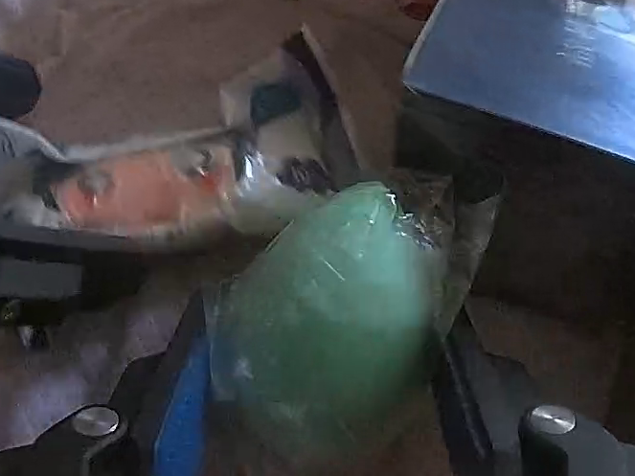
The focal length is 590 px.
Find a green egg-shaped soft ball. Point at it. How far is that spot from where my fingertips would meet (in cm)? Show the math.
Where the fingertips would meet: pixel (336, 318), depth ≈ 12.9 cm
Green egg-shaped soft ball: pixel (323, 330), depth ≈ 9.9 cm
Forward = object depth - fingertip depth = 9.9 - 12.9 = -3.0 cm
Right of the fingertips ≈ -0.2 cm
Down from the fingertips ≈ -0.6 cm
Distance = sqrt(forward^2 + right^2 + down^2) = sqrt((-3.0)^2 + (-0.2)^2 + (-0.6)^2) = 3.1 cm
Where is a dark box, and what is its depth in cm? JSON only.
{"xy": [573, 76], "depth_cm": 11.8}
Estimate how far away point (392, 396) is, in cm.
10.1
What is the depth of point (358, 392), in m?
0.10
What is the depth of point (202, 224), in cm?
12.8
